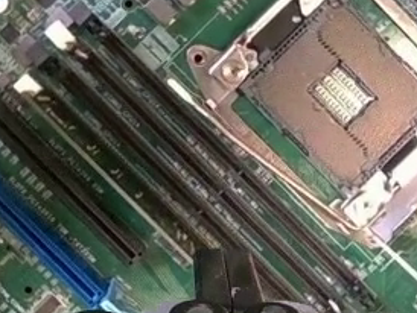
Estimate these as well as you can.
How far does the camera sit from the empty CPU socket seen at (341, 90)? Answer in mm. 223 mm
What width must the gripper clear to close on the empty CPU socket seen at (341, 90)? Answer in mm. 59 mm
